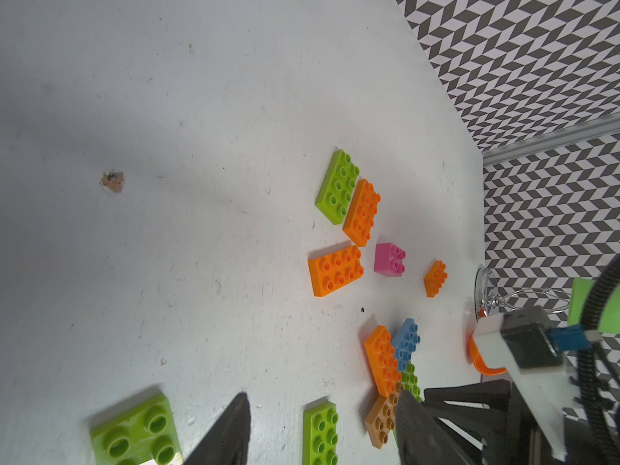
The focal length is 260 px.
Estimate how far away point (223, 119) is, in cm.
18.0
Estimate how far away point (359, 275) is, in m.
0.265
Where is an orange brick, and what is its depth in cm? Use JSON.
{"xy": [359, 221], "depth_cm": 26.8}
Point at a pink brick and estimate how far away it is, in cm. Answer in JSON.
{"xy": [390, 255], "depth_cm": 29.9}
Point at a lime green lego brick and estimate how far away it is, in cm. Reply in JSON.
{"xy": [137, 438], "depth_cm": 12.8}
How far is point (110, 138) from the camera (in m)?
0.134
